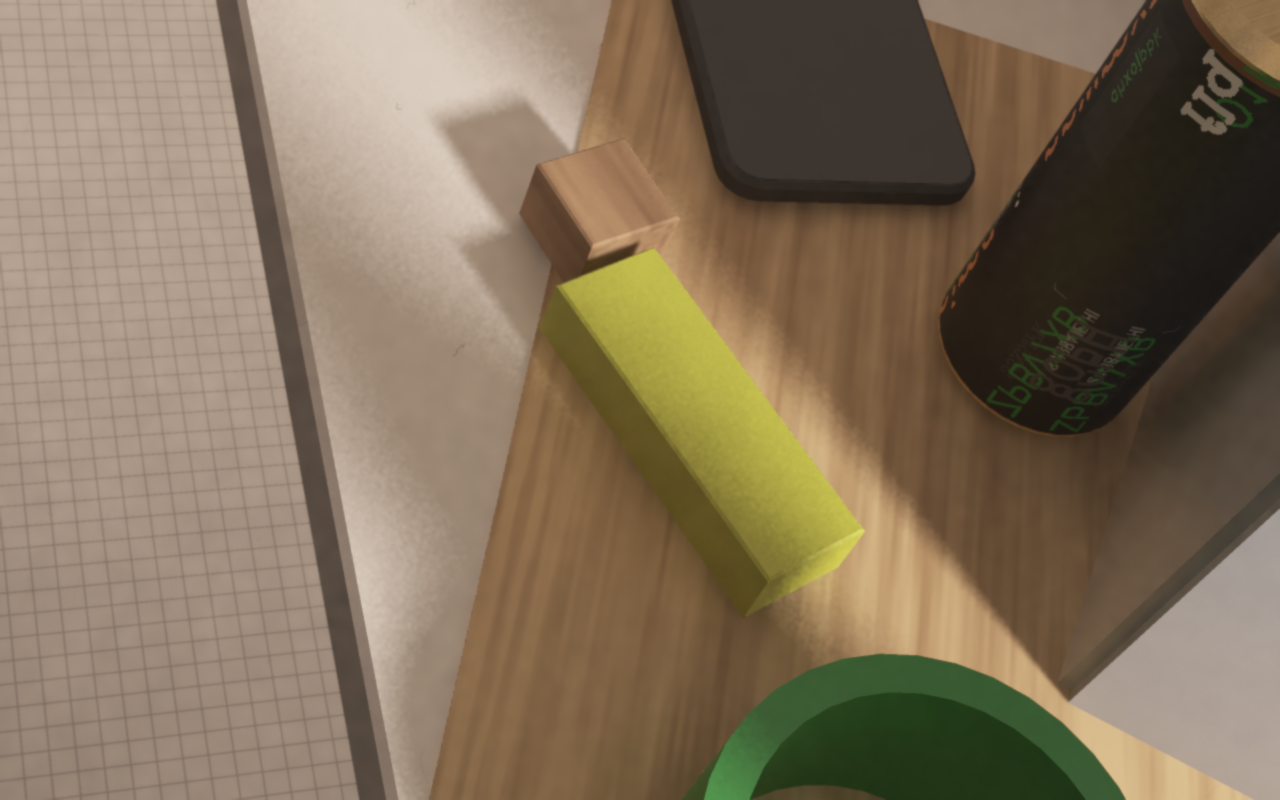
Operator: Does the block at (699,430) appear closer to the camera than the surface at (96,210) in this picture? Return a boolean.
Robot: true
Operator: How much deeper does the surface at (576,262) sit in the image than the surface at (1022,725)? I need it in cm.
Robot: 8.0
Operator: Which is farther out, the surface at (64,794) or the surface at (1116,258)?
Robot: surface at (64,794)
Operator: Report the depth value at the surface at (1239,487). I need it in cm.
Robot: 38.7
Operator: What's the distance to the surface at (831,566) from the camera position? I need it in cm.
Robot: 43.9
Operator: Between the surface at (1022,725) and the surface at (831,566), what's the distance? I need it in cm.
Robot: 7.3
